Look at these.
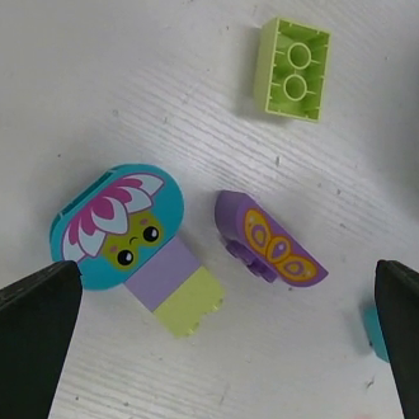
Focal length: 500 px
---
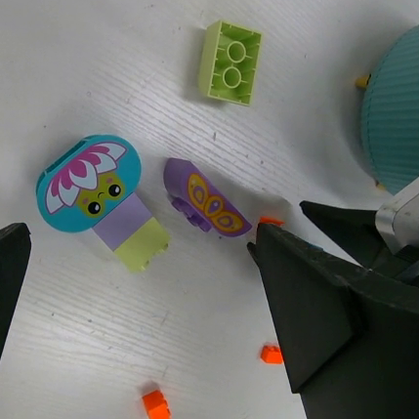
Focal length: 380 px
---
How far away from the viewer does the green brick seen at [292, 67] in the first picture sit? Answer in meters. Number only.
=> 0.251
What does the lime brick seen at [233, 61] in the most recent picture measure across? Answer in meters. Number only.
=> 0.036
